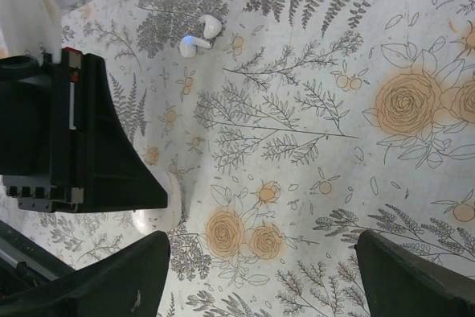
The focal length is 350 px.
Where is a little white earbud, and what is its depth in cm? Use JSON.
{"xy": [191, 42], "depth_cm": 31.1}
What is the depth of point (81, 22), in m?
0.422
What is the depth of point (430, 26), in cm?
22.0
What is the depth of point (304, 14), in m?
0.267
